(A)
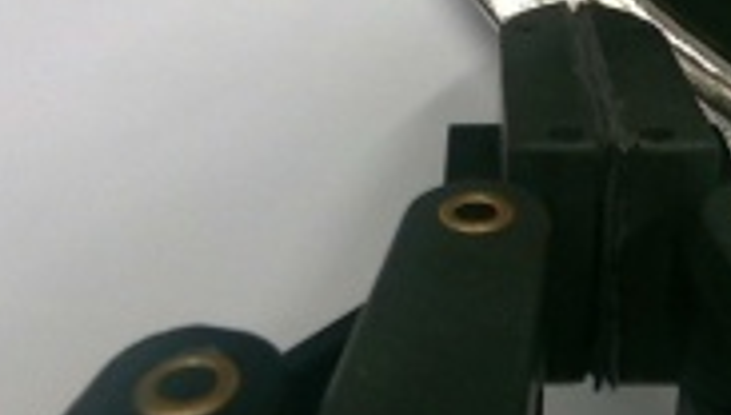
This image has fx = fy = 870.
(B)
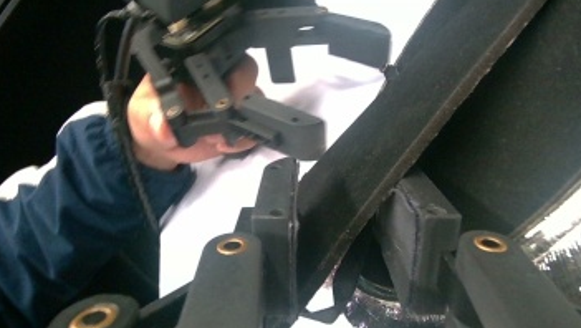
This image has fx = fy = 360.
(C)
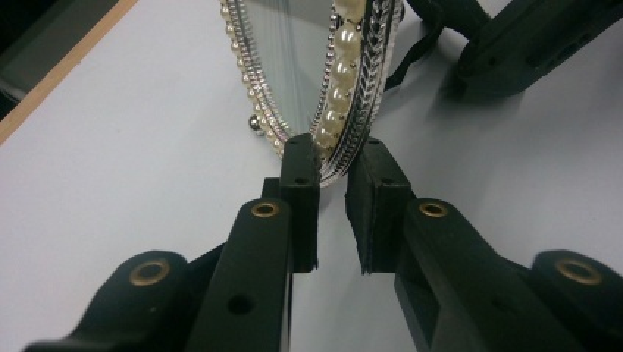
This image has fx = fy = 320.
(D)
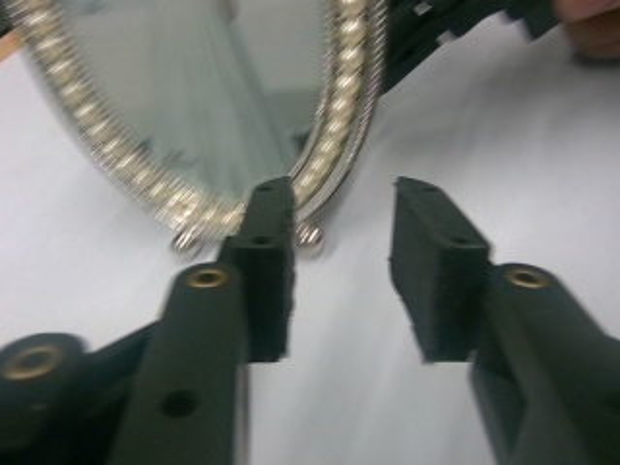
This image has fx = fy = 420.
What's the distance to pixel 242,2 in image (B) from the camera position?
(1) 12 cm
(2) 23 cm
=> 2
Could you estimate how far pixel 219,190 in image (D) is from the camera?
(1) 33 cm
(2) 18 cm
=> 2
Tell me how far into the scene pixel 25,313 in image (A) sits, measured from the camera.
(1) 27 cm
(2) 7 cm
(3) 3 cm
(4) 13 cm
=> 4
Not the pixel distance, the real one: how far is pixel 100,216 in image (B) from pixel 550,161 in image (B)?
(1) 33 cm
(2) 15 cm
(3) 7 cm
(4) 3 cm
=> 1
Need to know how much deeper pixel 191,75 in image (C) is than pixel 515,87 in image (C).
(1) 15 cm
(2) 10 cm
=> 2
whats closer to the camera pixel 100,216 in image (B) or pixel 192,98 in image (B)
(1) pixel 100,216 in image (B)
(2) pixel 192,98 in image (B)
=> 2
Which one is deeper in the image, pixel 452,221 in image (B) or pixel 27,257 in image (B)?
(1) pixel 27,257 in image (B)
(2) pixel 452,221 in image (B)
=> 1
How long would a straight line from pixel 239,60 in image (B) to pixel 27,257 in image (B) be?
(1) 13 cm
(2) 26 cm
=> 2
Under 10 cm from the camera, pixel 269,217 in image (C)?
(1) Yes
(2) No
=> 1
